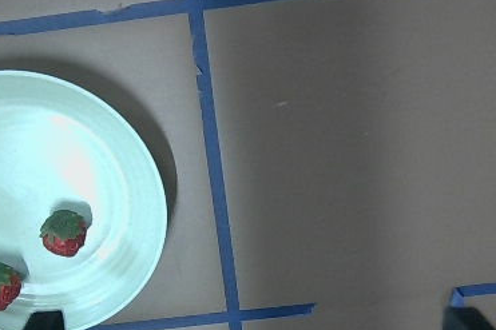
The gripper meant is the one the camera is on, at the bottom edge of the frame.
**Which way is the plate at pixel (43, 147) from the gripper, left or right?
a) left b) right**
a)

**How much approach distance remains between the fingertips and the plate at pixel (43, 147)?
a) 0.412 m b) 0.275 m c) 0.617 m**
b)

